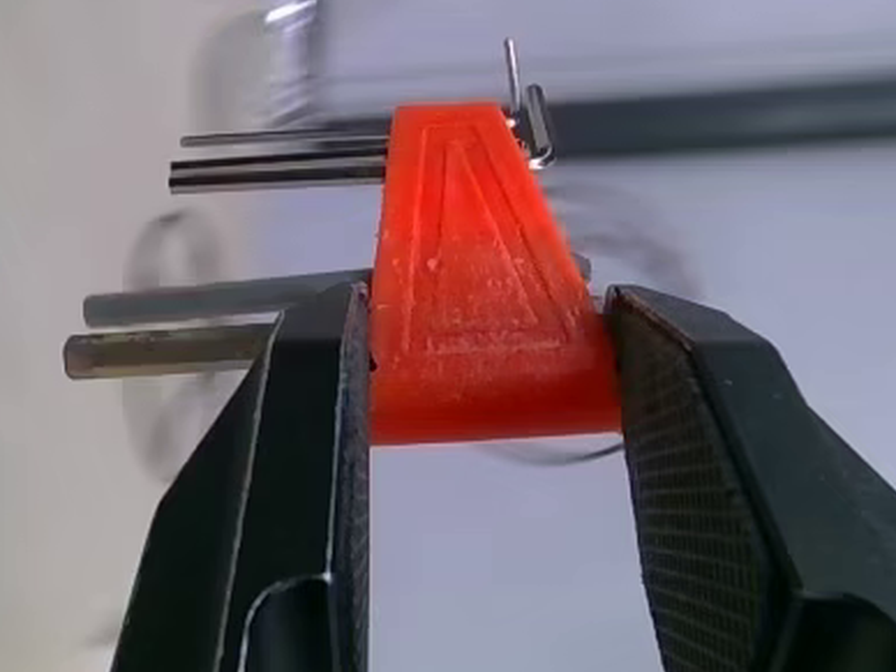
**Question:** will need to grip the block at (472, 280), how wide is it
(in millimeters)
**Answer:** Roughly 24 millimetres.

